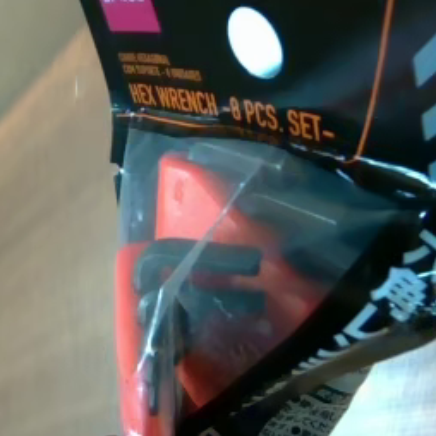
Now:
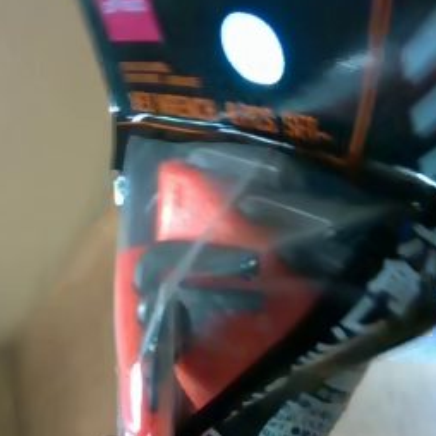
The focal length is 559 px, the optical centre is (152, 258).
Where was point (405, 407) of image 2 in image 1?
hidden
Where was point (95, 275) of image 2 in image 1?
out of view
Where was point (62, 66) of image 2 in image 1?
out of view
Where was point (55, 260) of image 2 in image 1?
out of view
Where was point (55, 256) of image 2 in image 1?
out of view
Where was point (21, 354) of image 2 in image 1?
out of view
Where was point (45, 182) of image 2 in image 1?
out of view
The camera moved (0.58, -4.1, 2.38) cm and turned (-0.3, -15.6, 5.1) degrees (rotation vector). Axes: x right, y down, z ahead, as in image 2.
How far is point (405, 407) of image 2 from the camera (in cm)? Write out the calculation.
Same point in image 1: hidden, so can't triangulate
Depth by eye ≈ 20.3 cm
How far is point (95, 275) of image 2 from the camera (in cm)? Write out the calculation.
Same point in image 1: out of view, so can't triangulate
Depth by eye ≈ 50.4 cm
